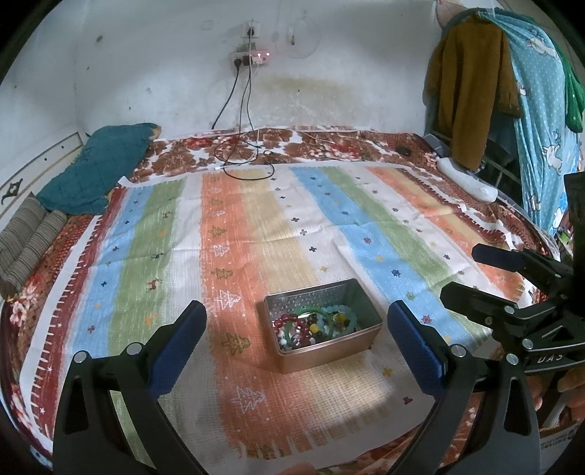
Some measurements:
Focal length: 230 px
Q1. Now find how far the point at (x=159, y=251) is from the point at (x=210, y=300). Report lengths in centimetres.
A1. roughly 18.8 centimetres

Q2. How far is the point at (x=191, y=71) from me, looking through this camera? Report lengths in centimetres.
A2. roughly 73.7 centimetres

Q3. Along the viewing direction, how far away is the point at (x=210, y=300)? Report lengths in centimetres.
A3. roughly 33.8 centimetres

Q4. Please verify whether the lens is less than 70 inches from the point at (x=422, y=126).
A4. yes

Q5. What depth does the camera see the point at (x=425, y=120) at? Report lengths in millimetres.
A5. roughly 1188 millimetres

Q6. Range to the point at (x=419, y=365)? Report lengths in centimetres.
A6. roughly 6.5 centimetres

